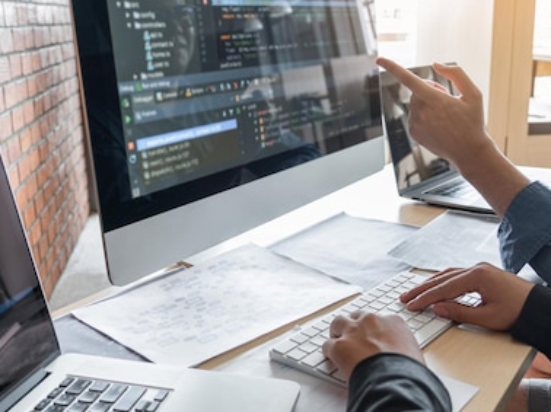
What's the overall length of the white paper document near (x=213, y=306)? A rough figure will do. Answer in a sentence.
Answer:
It's 27 centimeters long.
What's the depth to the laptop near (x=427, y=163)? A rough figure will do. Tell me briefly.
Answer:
Roughly 104 centimeters.
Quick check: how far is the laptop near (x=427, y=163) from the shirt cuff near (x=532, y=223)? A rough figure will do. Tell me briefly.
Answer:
Straight line: 36 centimeters.
